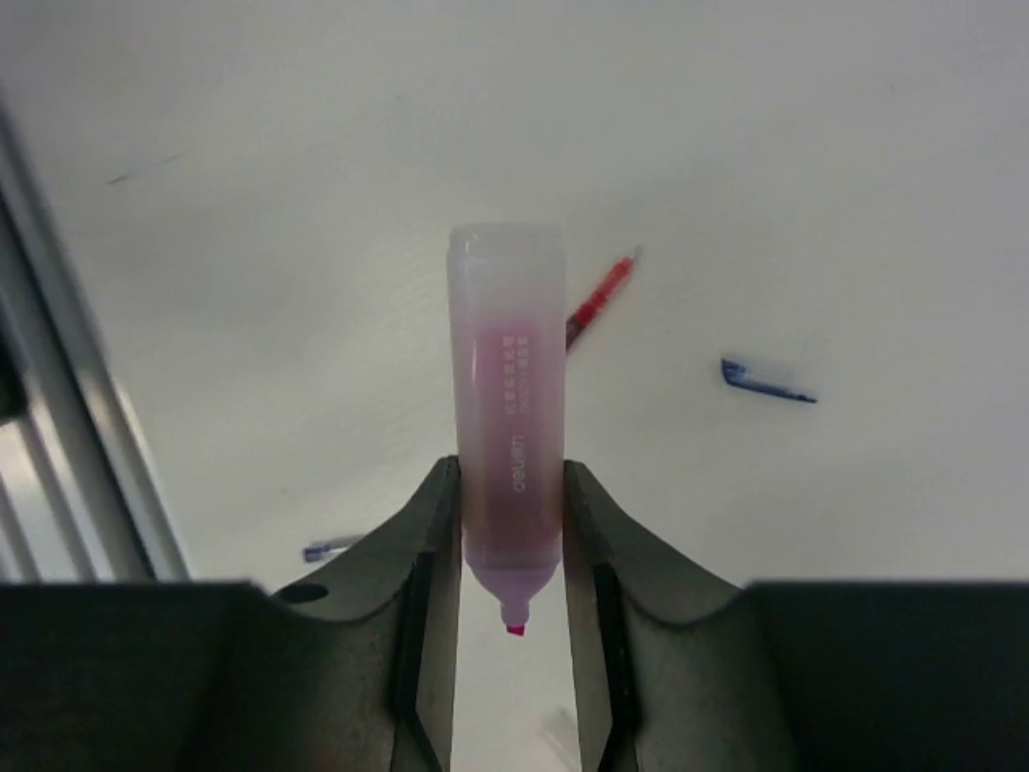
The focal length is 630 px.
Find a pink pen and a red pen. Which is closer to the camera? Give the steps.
Pink pen: pixel (505, 269), depth ≈ 12.2 cm
Red pen: pixel (616, 280), depth ≈ 31.4 cm
Comparison: 12.2 < 31.4
Closer: pink pen
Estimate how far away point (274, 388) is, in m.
0.329
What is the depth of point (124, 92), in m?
0.333
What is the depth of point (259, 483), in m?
0.330
